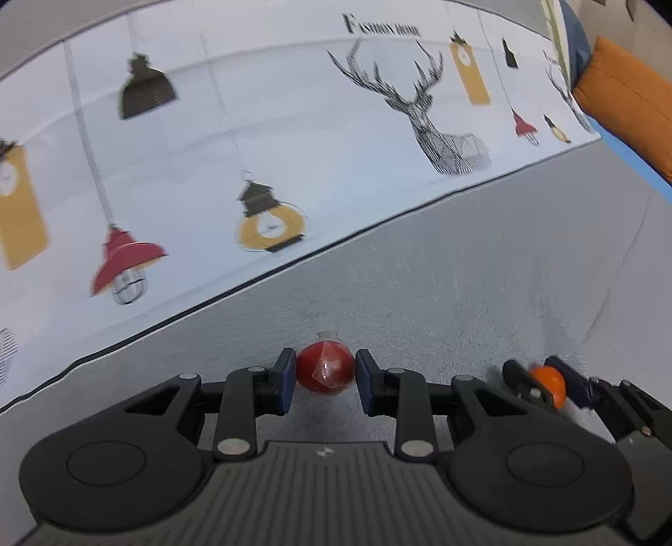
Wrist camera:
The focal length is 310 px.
I want to know how far the spot at (460, 321) is from the camera. In millimeters, please. Just the number. 228
Give me the range from the camera to the spot at (394, 116). In millimeters, please. Just the number. 337
depth of the spot at (510, 506)
In millimeters, please. Just the number. 37
